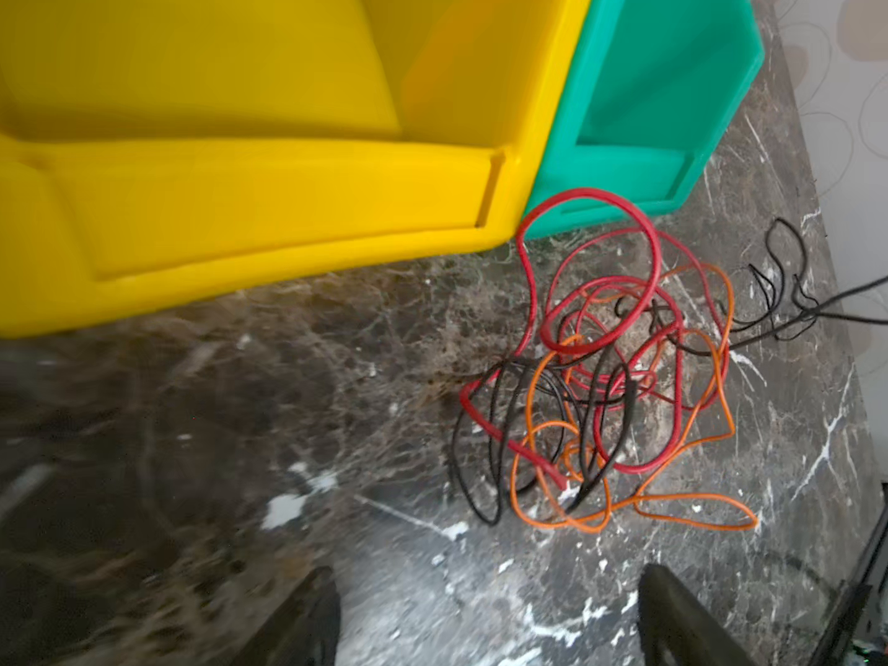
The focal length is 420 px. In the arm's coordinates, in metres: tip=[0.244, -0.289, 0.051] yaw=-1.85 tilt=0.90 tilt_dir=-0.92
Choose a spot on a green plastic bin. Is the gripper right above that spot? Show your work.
Green plastic bin: at (668, 59)
Where the gripper would land: (395, 556)
Gap right in the image ~ 0.104 m
Gap up in the image ~ 0.194 m
Image right, in the arm's axes = (cos(yaw), sin(yaw)) = (cos(-1.85), sin(-1.85)) = (-0.276, -0.961)
Image up, in the arm's axes = (-sin(yaw), cos(yaw)) = (0.961, -0.276)
Move = gap right * image right + gap up * image up = 0.104 * (-0.276, -0.961) + 0.194 * (0.961, -0.276) = (0.158, -0.153) m
Goal = tip + move = (0.244, -0.289) + (0.158, -0.153) = (0.402, -0.442) m
Length of the move = sqrt(0.158**2 + (-0.153)**2) = 0.220 m
Lined up (within 0.02 m)? 0.220 >= 0.02, so no
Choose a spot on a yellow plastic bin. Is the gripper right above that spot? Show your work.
Yellow plastic bin: at (160, 144)
Where the gripper would land: (395, 556)
Gap right in the image ~ -0.068 m
Gap up in the image ~ 0.077 m
Image right, in the arm's axes = (cos(yaw), sin(yaw)) = (cos(-1.85), sin(-1.85)) = (-0.276, -0.961)
Image up, in the arm's axes = (-sin(yaw), cos(yaw)) = (0.961, -0.276)
Move = gap right * image right + gap up * image up = -0.068 * (-0.276, -0.961) + 0.077 * (0.961, -0.276) = (0.093, 0.044) m
Goal = tip + move = (0.244, -0.289) + (0.093, 0.044) = (0.337, -0.245) m
Length of the move = sqrt(0.093**2 + 0.044**2) = 0.103 m
Lined up (within 0.02 m)? 0.103 >= 0.02, so no
